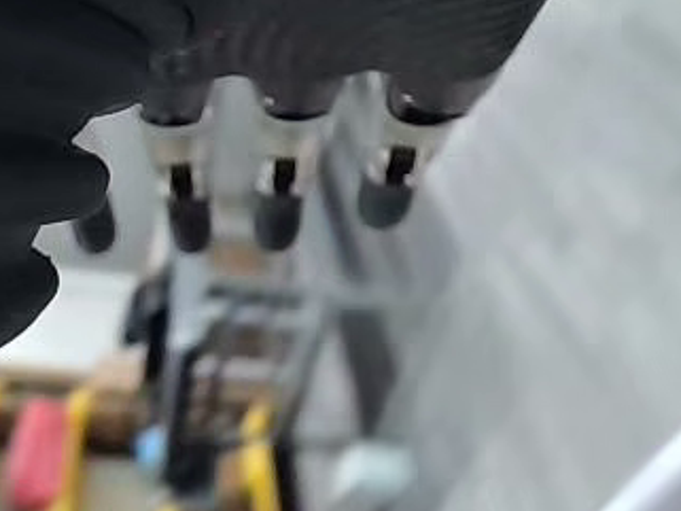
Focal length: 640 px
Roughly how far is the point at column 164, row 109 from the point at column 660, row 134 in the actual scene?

98.3cm.

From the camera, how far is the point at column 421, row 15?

9.3cm.

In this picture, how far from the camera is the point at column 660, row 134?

100.0cm.

